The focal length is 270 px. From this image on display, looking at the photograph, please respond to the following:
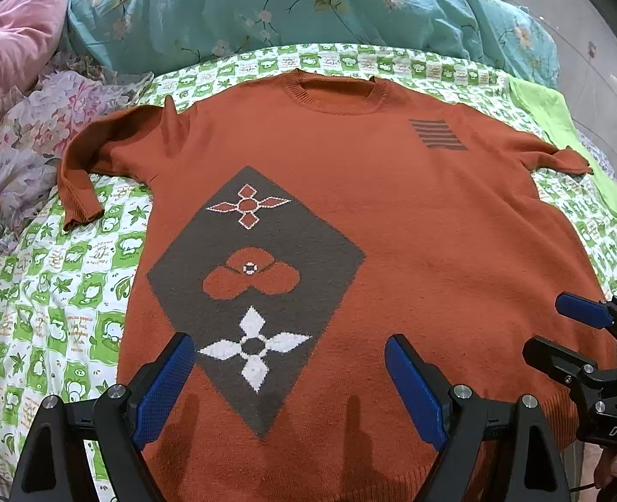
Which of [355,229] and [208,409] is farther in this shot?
[355,229]

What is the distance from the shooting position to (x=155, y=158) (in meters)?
0.282

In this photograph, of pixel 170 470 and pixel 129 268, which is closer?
pixel 170 470

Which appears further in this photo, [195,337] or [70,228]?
[70,228]

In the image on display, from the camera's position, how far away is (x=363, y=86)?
0.381 m

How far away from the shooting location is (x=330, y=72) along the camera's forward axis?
0.416m

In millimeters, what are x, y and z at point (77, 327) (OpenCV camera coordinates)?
(-196, 63, 157)

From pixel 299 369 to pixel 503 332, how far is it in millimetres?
165

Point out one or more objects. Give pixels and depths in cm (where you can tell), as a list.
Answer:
- green-and-white patterned sheet (36,301)
- teal floral quilt (294,11)
- orange knit sweater (402,214): 24.0 cm

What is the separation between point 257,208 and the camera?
23.8cm

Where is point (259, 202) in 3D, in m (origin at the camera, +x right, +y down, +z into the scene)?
(-0.045, -0.046, 0.243)

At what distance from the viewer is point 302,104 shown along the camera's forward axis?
373mm

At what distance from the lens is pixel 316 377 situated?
149 millimetres

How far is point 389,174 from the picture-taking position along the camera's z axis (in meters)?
0.276

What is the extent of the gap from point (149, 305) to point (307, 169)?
202 millimetres

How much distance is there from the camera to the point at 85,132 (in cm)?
24.4

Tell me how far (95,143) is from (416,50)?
0.648 m

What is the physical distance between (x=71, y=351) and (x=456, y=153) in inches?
19.11
